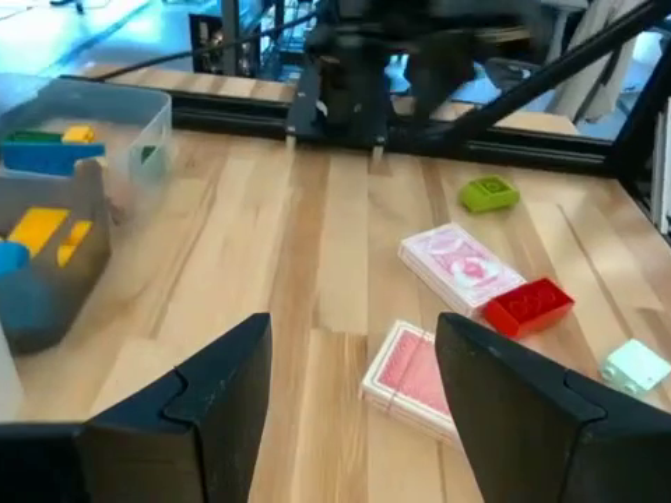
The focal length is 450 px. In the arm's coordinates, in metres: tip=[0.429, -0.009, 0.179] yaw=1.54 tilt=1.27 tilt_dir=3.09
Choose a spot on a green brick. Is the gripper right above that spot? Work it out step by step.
Green brick: pixel (489, 194)
Where the gripper would land: below the picture
Error right in the picture ~ 0.179 m
Error up in the picture ~ 0.347 m
Picture right, in the arm's axes = (cos(yaw), sin(yaw)) = (cos(1.54), sin(1.54)) = (0.031, 1.000)
Picture up, in the arm's axes = (-sin(yaw), cos(yaw)) = (-1.000, 0.031)
Move = error right * picture right + error up * picture up = 0.179 * (0.031, 1.000) + 0.347 * (-1.000, 0.031) = (-0.341, 0.190) m
New position = tip + move = (0.429, -0.009) + (-0.341, 0.190) = (0.088, 0.181) m
Length of the move = sqrt((-0.341)**2 + 0.190**2) = 0.390 m
Lined up (within 0.02 m)? 0.390 >= 0.02, so no
